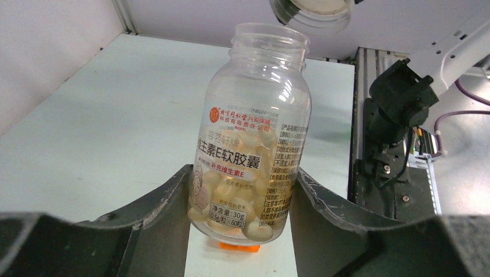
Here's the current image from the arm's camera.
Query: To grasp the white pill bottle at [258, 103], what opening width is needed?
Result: 5 centimetres
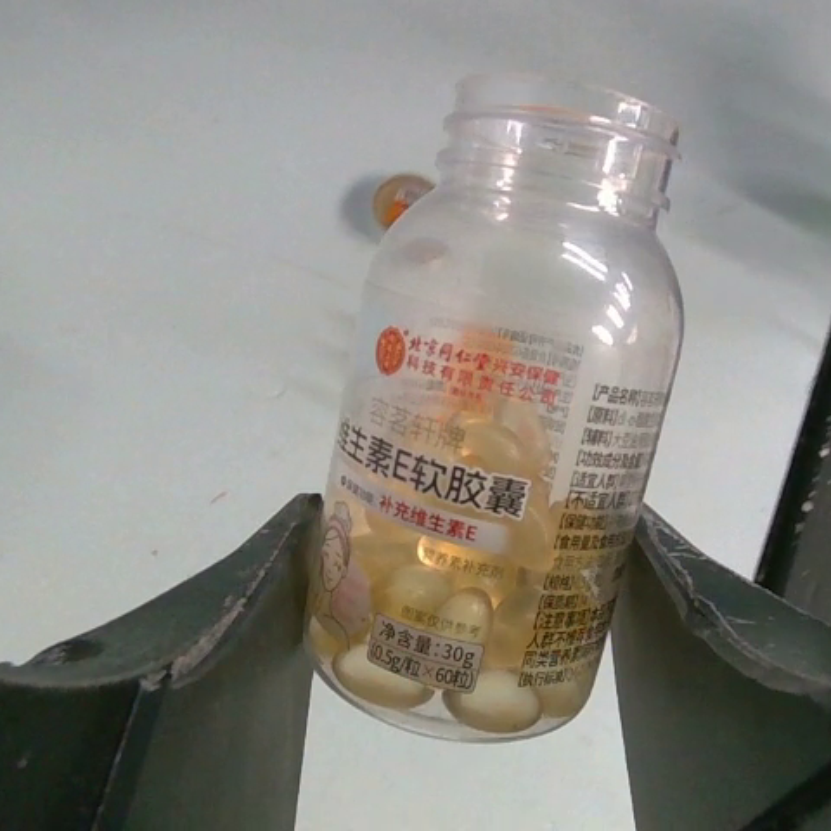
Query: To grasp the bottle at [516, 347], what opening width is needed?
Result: 5 centimetres
